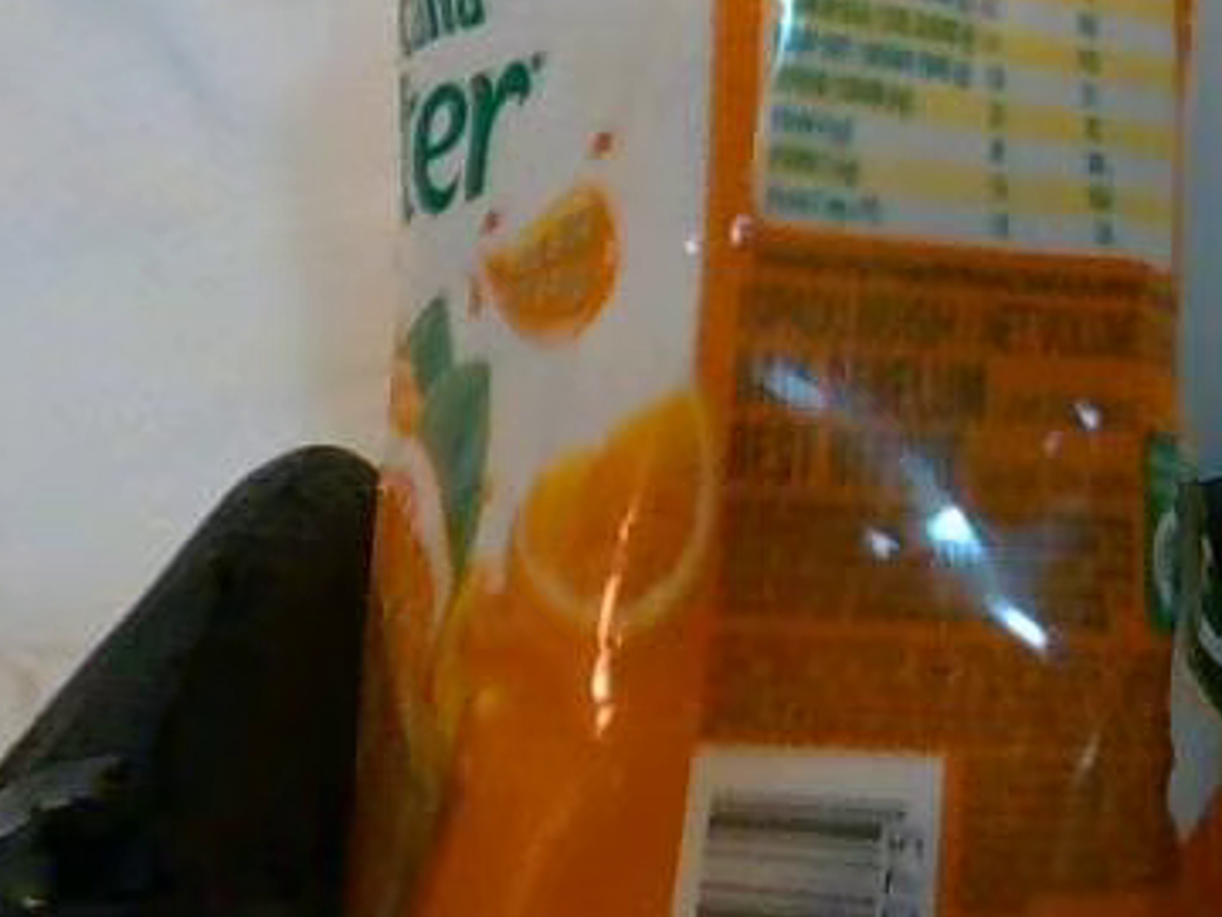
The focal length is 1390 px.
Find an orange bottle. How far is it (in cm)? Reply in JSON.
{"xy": [806, 898], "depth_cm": 6.2}
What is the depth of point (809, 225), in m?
0.066
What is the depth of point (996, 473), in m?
0.066
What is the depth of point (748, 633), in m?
0.064
